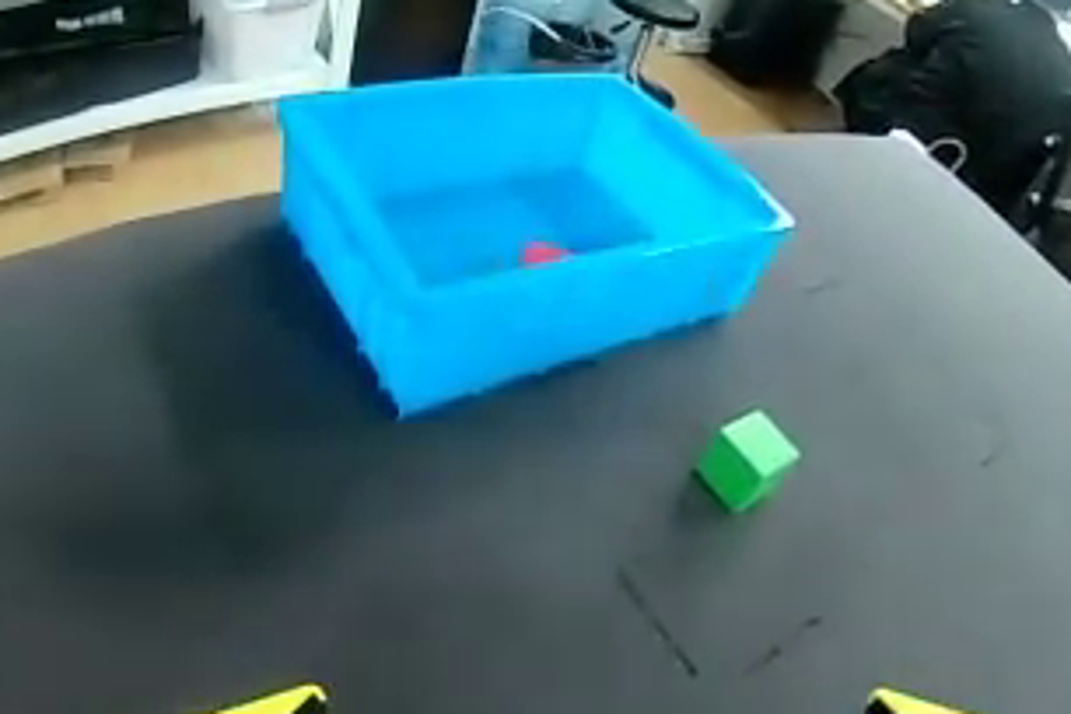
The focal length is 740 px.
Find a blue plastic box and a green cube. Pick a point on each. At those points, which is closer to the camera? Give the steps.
Blue plastic box: at (502, 225), depth: about 41.0 cm
Green cube: at (750, 453), depth: about 31.4 cm
Comparison: 31.4 < 41.0
Closer to the camera: green cube
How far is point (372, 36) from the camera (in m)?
1.737
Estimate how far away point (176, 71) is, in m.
1.400
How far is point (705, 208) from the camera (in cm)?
41.3
